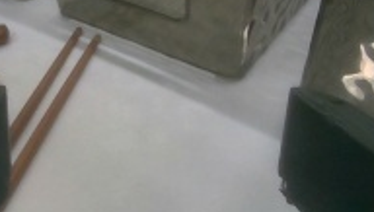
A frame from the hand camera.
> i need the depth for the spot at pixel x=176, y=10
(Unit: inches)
10.0 in
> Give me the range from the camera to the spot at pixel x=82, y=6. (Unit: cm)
28.6 cm
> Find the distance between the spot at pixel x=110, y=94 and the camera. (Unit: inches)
9.8 in
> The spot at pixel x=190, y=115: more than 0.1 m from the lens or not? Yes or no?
yes
